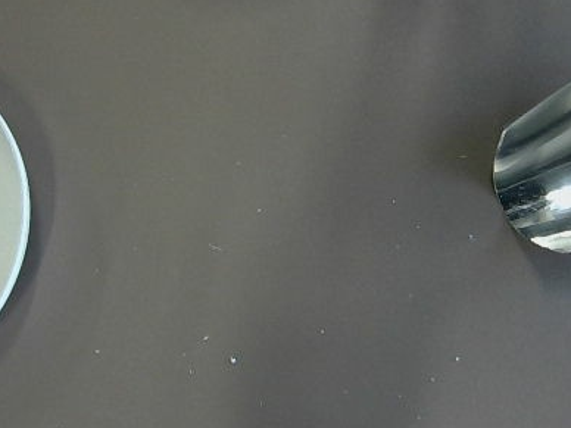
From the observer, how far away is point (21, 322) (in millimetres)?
399

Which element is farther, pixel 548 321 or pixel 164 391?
pixel 164 391

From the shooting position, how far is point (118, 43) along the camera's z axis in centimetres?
41.3

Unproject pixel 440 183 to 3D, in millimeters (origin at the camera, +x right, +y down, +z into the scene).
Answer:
(82, -16, 362)

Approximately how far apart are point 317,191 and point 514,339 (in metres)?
0.126

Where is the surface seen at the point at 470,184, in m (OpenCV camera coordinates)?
(0.097, -0.016, 0.359)

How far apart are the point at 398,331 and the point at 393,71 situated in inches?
5.58

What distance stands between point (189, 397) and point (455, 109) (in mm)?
212

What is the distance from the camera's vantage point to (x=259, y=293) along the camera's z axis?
1.222 ft

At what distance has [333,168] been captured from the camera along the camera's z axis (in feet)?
1.228

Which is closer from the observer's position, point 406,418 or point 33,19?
point 406,418

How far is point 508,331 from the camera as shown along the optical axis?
1.129 ft

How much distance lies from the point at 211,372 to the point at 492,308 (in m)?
0.152

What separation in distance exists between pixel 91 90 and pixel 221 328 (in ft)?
0.543

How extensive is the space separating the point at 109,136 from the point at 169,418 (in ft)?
0.546

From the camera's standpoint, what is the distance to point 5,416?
0.392 meters

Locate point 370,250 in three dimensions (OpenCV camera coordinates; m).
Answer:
(0.045, 0.020, 0.364)

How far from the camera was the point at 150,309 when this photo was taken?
0.384 m

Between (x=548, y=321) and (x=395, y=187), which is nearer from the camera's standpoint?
(x=548, y=321)

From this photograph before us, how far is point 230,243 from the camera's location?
0.380 m

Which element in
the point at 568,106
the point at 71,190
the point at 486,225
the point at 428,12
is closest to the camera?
the point at 568,106

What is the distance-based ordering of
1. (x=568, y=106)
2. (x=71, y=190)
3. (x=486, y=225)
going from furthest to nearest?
1. (x=71, y=190)
2. (x=486, y=225)
3. (x=568, y=106)

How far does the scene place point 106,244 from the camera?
1.296 ft
